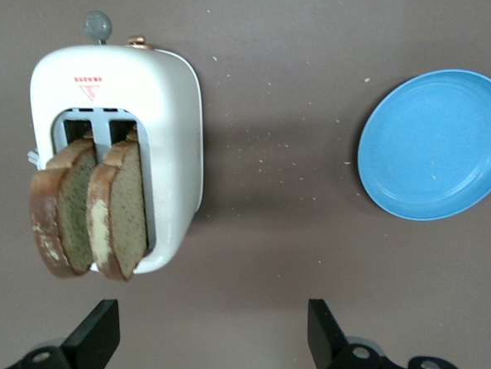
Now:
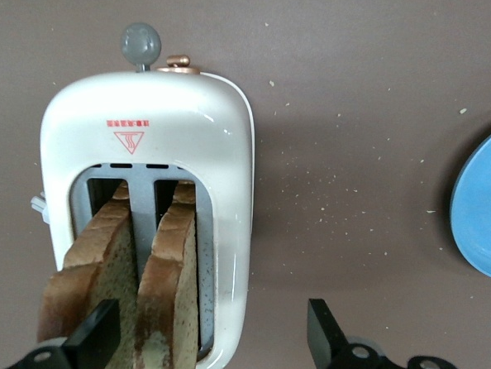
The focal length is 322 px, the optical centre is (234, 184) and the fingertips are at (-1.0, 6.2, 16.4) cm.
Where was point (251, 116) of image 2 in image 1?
[198, 83]
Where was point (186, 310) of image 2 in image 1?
[127, 202]
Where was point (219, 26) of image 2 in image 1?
[172, 13]
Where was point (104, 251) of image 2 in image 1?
[72, 161]
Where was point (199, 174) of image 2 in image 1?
[138, 115]
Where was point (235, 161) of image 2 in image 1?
[163, 106]
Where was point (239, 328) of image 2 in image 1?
[178, 236]
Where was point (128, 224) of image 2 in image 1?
[92, 152]
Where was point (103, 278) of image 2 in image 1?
[72, 178]
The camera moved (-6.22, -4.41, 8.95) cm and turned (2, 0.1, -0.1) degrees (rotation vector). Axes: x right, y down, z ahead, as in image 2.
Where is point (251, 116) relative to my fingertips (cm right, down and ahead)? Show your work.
In image 1: (198, 83)
Lens distortion: small
With the camera's turn undone = (198, 83) rotated by (-2, -0.1, 0.1) degrees = (198, 95)
Disparity in x = 198 - 251 = -53 px
Pixels from centre = 198 - 234 = -36 px
Depth = (focal length * move right - pixels from centre * move ahead) / disparity = (322 * (-6.22) - (-36) * 8.95) / (-53) = (-2002.84 - (-322.2)) / (-53) = -1680.64 / (-53) = 31.7 cm
Right of the camera = (x - centre x) * depth / focal length = (251 - 234) * 31.7 / 322 = 1.7 cm
Down from the camera = (y - centre y) * depth / focal length = (116 - 184) * 31.7 / 322 = -6.7 cm
From the fingertips = (right, down, depth) - fingertips = (1.7, -6.7, 31.7) - (-1.0, 6.2, 16.4) = (2.7, -12.9, 15.3) cm
Between the fingers? no
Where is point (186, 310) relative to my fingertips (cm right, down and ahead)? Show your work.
In image 1: (127, 202)
Lens distortion: small
With the camera's turn undone = (127, 202) rotated by (-2, -0.1, 0.1) degrees = (126, 213)
Disparity in y = 213 - 310 = -97 px
Pixels from centre = 213 - 184 = 29 px
Depth = (focal length * move down - pixels from centre * move ahead) / disparity = (322 * (-4.41) - 29 * 8.95) / (-97) = (-1420.02 - 259.55) / (-97) = -1679.57 / (-97) = 17.3 cm
Right of the camera = (x - centre x) * depth / focal length = (186 - 234) * 17.3 / 322 = -2.6 cm
Down from the camera = (y - centre y) * depth / focal length = (310 - 184) * 17.3 / 322 = 6.8 cm
From the fingertips = (right, down, depth) - fingertips = (-2.6, 6.8, 17.3) - (-1.0, 6.2, 16.4) = (-1.6, 0.6, 0.9) cm
Between the fingers? maybe
